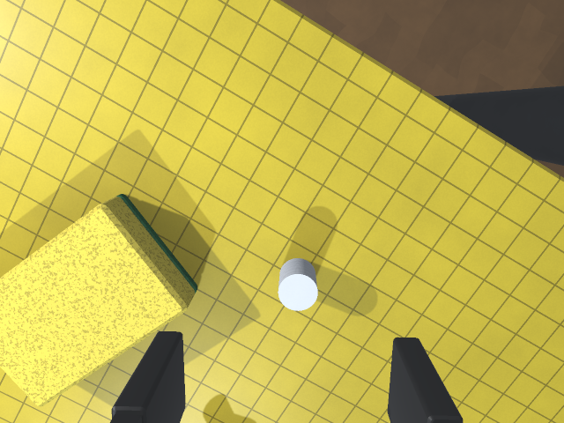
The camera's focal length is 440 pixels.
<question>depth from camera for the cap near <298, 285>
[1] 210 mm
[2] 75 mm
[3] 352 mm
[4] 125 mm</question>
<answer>1</answer>
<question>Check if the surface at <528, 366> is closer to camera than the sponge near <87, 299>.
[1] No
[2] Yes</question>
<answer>1</answer>
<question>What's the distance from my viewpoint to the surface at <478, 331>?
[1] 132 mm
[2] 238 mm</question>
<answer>2</answer>
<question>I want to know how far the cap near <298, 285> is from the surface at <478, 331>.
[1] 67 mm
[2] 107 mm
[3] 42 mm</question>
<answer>2</answer>
